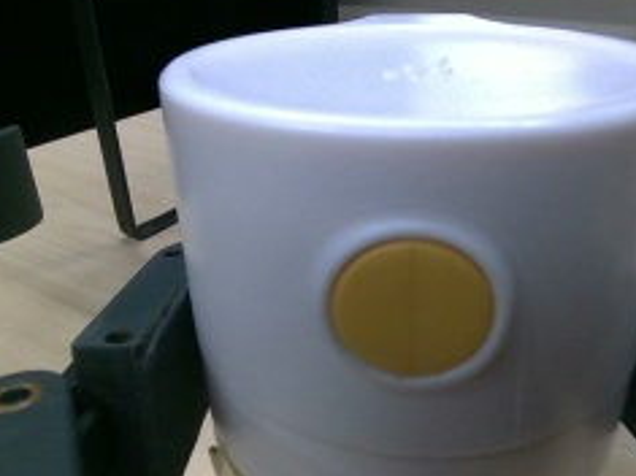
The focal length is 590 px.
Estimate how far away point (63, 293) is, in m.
0.263
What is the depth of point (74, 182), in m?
0.382
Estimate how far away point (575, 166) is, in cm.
5.2
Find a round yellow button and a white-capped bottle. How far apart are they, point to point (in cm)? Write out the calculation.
Round yellow button: pixel (412, 309), depth ~ 5.6 cm
White-capped bottle: pixel (418, 252), depth ~ 5.4 cm
Gap in the image plane ~ 0.5 cm
Depth gap = 5.6 - 5.4 = 0.2 cm
Total distance = sqrt(gap in the image plane**2 + depth gap**2) = sqrt(0.5**2 + 0.2**2) = 0.5 cm
